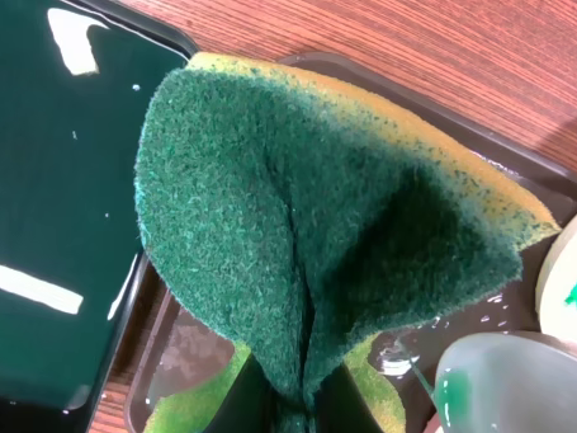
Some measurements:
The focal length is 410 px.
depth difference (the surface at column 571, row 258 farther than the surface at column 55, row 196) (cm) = 4
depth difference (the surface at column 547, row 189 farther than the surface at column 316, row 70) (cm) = 5
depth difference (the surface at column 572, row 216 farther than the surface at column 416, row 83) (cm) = 4
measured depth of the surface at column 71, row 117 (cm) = 23
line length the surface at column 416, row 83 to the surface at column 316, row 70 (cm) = 7
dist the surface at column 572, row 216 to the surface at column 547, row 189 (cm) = 3
